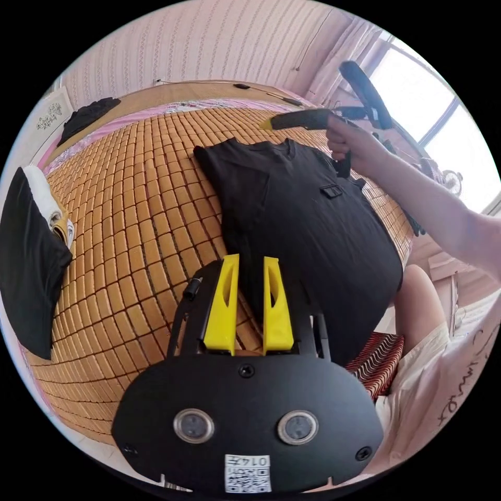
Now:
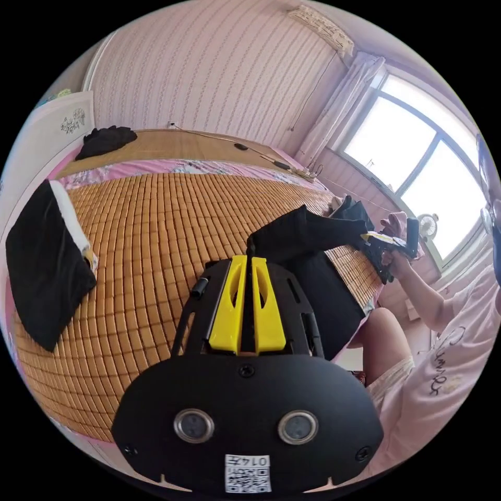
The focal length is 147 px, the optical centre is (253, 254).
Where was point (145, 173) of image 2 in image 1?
[130, 123]
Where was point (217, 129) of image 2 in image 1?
[211, 75]
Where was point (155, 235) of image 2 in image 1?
[140, 176]
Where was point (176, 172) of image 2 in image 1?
[167, 113]
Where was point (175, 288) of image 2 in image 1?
[170, 239]
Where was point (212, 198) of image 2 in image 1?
[213, 128]
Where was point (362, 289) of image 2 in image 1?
[400, 237]
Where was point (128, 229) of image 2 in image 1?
[108, 180]
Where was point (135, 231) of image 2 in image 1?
[117, 179]
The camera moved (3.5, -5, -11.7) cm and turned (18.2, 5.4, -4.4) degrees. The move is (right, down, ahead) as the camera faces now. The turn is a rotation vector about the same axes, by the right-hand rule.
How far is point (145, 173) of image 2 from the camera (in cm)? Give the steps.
In image 1: (130, 123)
Lens distortion: too large to triangulate
Depth ≈ 51.8 cm
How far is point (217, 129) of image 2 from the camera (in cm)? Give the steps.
In image 1: (211, 75)
Lens distortion: too large to triangulate
Depth ≈ 138.1 cm
